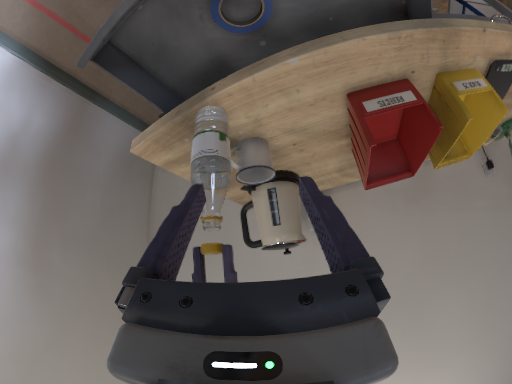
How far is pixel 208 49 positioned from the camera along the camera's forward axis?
0.346 metres

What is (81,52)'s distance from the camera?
26.08 inches

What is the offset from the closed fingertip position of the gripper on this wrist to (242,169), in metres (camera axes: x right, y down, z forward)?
(-0.024, -0.043, 0.233)

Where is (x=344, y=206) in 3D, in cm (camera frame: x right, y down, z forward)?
(35.4, 5.8, 74.1)

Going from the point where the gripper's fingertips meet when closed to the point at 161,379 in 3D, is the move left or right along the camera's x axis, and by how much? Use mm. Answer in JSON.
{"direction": "left", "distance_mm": 19}

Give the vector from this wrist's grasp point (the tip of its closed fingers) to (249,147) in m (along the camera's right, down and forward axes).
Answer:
(-0.010, -0.092, 0.246)

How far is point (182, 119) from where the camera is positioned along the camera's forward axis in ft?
1.137

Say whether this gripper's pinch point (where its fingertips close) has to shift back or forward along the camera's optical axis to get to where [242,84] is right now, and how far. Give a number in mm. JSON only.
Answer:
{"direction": "forward", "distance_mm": 122}

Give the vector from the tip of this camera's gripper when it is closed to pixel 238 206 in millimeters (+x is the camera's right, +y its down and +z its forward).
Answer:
(-82, 74, 804)

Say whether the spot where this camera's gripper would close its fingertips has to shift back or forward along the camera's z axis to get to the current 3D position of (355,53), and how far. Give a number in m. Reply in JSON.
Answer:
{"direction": "forward", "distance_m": 0.063}

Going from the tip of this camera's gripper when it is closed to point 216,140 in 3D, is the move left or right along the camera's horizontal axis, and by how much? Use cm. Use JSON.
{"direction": "left", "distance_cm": 5.7}

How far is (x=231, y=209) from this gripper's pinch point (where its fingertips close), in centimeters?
83.2

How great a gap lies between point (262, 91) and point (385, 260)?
702 mm

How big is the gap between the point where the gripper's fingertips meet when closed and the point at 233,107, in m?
0.230

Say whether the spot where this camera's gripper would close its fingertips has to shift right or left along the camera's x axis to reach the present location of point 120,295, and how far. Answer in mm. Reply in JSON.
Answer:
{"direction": "left", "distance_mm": 52}

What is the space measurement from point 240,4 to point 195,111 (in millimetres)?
235

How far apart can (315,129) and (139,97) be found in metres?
1.349

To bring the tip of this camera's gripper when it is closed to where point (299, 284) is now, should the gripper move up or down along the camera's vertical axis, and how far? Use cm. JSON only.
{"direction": "down", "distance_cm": 3.2}

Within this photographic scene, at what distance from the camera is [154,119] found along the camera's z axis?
1.407 m

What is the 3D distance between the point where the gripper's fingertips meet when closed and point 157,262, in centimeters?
10.2
